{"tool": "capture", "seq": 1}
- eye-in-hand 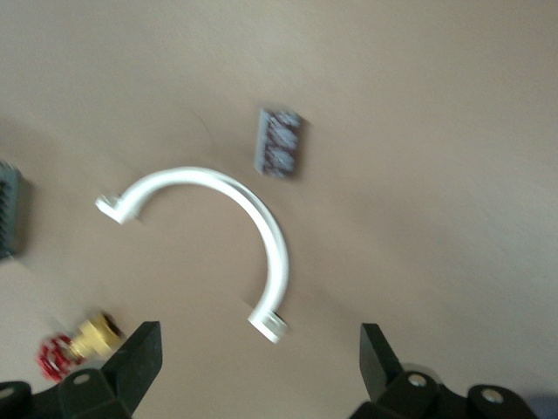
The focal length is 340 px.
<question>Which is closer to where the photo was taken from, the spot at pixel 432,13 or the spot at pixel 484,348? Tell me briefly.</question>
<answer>It looks like the spot at pixel 432,13 is nearer.</answer>
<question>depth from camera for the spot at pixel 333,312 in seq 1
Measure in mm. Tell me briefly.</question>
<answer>Roughly 301 mm.</answer>
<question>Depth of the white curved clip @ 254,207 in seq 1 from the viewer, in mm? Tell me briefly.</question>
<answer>About 269 mm from the camera.</answer>
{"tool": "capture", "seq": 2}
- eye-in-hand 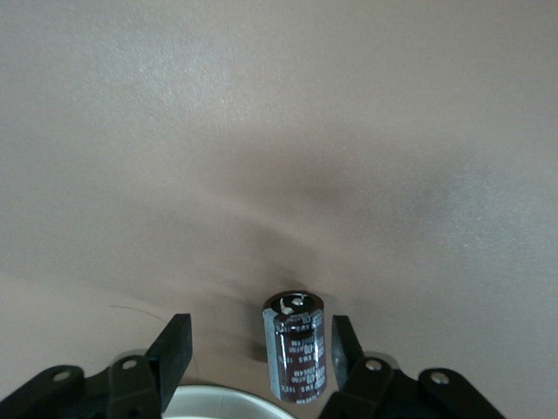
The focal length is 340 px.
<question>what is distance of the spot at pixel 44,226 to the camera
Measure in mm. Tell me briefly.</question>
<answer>Around 173 mm.</answer>
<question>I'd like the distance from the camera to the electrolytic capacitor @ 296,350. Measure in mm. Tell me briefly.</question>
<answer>Roughly 158 mm.</answer>
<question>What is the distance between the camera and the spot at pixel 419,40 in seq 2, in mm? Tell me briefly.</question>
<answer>I'd say 150 mm.</answer>
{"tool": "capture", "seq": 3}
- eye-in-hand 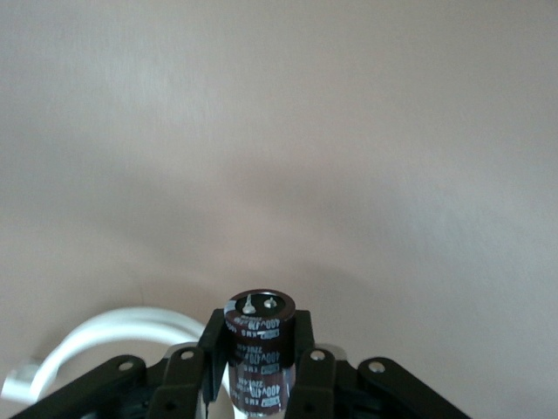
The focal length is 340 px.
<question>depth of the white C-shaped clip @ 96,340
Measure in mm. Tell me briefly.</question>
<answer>Estimated at 264 mm.</answer>
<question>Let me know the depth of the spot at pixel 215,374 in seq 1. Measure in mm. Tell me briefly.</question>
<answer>It's about 347 mm away.</answer>
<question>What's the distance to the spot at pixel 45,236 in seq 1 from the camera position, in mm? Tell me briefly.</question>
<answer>353 mm.</answer>
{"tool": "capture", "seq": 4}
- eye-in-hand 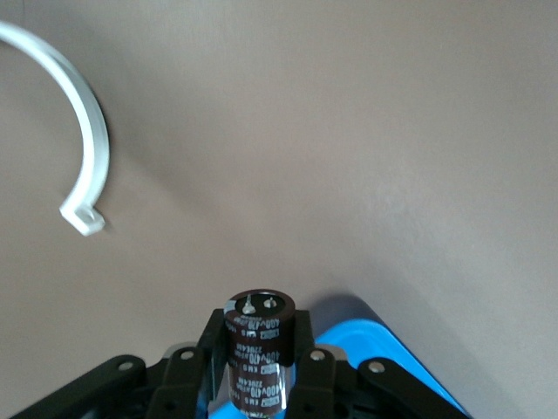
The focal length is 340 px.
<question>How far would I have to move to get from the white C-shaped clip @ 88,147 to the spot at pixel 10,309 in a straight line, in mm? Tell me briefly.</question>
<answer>Roughly 193 mm.</answer>
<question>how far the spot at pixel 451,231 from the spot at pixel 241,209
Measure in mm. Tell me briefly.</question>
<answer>Estimated: 191 mm.</answer>
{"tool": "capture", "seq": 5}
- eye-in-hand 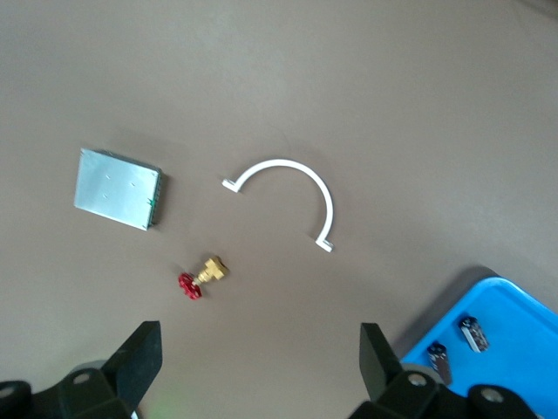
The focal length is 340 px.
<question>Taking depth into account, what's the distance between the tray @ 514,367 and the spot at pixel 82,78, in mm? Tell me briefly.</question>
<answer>Looks like 849 mm.</answer>
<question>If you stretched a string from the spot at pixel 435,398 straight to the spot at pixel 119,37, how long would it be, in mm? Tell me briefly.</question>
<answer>Close to 614 mm.</answer>
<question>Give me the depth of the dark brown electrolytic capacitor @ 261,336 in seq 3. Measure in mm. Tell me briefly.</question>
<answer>Around 130 mm.</answer>
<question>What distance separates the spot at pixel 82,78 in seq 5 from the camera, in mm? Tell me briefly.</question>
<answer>That's 544 mm.</answer>
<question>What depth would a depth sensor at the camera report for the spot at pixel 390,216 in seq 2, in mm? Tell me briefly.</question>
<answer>Roughly 169 mm.</answer>
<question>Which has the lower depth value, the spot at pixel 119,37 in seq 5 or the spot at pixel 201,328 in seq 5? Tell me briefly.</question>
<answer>Looks like the spot at pixel 119,37 in seq 5.</answer>
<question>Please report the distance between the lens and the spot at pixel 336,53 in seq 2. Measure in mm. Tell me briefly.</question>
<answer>Close to 152 mm.</answer>
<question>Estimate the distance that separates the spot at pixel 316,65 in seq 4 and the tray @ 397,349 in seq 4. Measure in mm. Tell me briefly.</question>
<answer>Roughly 258 mm in a straight line.</answer>
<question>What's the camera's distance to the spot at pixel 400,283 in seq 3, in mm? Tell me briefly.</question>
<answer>Depth: 266 mm.</answer>
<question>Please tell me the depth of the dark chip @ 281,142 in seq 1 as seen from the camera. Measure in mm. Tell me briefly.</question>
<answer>Its depth is about 248 mm.</answer>
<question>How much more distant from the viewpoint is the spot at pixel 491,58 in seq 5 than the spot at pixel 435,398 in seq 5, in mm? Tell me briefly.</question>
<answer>Estimated 368 mm.</answer>
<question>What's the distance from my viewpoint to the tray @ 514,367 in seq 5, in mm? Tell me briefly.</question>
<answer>Roughly 551 mm.</answer>
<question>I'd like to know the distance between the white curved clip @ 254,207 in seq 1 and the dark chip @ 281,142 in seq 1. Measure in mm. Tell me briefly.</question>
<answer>I get 56 mm.</answer>
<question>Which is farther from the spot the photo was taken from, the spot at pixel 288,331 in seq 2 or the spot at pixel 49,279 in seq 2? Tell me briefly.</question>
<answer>That's the spot at pixel 49,279 in seq 2.</answer>
